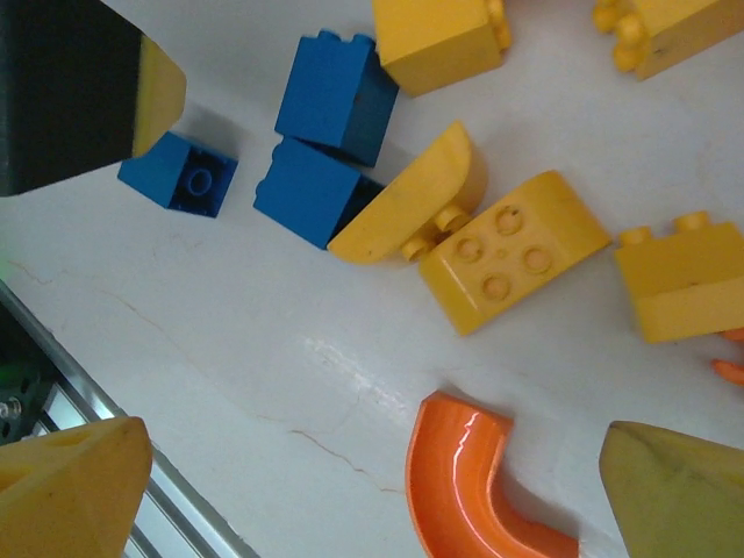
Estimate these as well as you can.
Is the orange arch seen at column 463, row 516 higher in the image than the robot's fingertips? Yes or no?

No.

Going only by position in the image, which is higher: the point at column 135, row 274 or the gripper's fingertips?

In the image, the point at column 135, row 274 appears higher than the gripper's fingertips.

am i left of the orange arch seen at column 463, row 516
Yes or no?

yes

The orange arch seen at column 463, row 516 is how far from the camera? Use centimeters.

16.4 centimetres, roughly.

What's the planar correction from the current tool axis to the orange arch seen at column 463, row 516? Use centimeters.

You'd move 3.2 centimetres right and 7.8 centimetres down.

